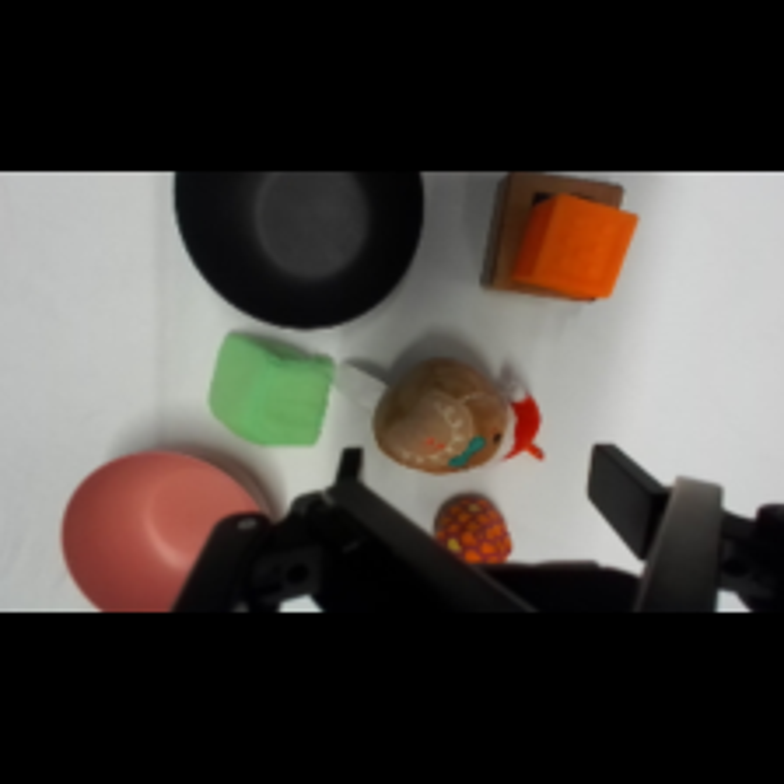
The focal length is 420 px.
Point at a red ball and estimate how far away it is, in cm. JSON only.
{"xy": [474, 526], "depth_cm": 37.0}
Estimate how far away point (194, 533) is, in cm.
41.4
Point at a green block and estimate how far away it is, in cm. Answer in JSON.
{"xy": [271, 390], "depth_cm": 34.3}
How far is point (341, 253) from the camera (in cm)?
36.2
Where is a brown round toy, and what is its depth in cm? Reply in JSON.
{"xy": [442, 418], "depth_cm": 31.3}
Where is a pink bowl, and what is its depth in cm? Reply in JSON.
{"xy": [148, 526], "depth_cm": 40.8}
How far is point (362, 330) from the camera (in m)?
0.378
